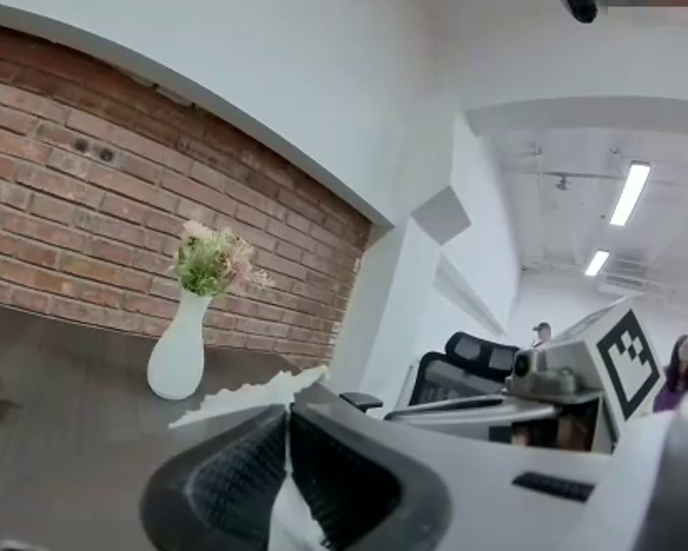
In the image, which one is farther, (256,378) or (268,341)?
(268,341)

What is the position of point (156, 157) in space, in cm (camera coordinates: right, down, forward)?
(-48.1, -32.8, 51.8)

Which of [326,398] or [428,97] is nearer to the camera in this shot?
[326,398]

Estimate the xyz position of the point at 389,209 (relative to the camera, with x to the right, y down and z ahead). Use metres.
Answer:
(0.206, -0.289, 1.118)

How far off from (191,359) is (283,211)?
61.5 cm

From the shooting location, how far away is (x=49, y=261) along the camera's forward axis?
1.124ft

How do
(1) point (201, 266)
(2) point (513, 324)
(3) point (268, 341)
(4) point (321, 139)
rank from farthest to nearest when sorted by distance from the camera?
(2) point (513, 324), (3) point (268, 341), (4) point (321, 139), (1) point (201, 266)

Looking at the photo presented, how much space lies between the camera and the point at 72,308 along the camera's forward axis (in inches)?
15.52

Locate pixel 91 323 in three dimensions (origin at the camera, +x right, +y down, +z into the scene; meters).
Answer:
(-0.633, 0.119, 0.432)

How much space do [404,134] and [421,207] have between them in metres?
0.376

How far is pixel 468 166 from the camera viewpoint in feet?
4.014

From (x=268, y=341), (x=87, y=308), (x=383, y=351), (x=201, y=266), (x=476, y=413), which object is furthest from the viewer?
(x=383, y=351)

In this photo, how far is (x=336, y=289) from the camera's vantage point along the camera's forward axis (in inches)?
44.48

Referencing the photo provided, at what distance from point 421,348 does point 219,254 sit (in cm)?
205.8

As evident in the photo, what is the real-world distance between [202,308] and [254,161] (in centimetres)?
55.9

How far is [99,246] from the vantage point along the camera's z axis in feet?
1.438

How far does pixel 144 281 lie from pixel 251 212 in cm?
39.2

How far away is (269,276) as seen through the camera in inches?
33.54

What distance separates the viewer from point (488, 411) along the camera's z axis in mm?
142

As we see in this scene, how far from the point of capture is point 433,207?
45.42 inches

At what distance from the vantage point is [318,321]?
1071 millimetres

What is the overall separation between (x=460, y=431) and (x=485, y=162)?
117.95 inches

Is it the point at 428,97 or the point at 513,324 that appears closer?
the point at 428,97
